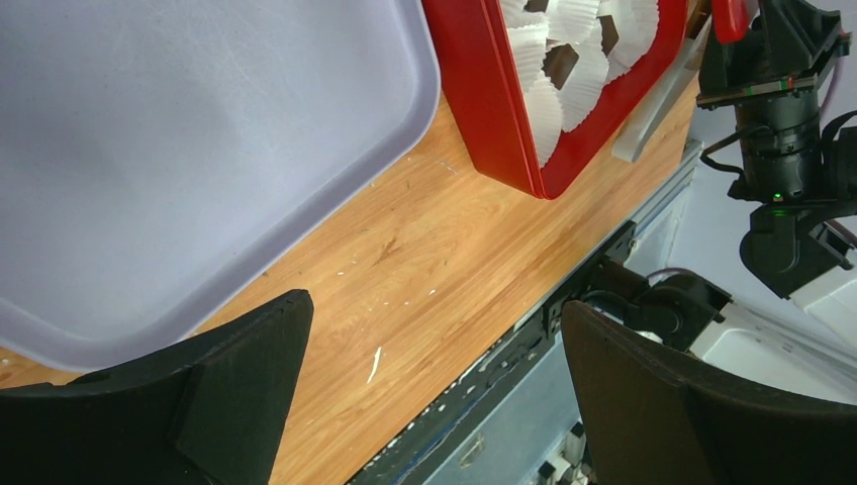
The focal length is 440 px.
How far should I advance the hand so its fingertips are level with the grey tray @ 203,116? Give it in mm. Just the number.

72

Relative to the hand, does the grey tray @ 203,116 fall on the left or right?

left

